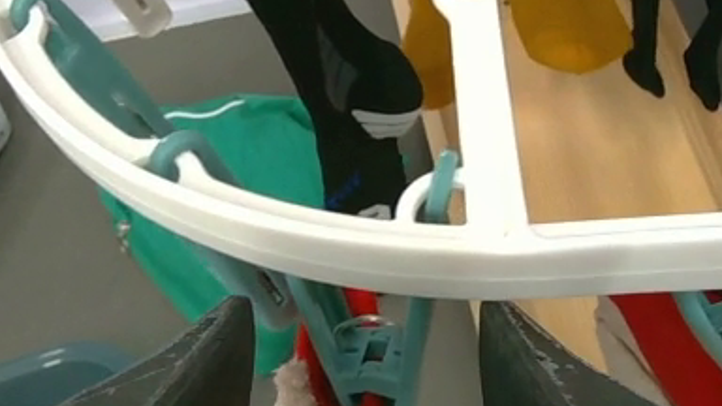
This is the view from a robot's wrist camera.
Please say whether the black sock near (x=307, y=34) lies to the right of the robot's hand.
No.
With 50 cm more along my pointing direction, would I still be short of the black sock near (x=307, y=34)?
No.
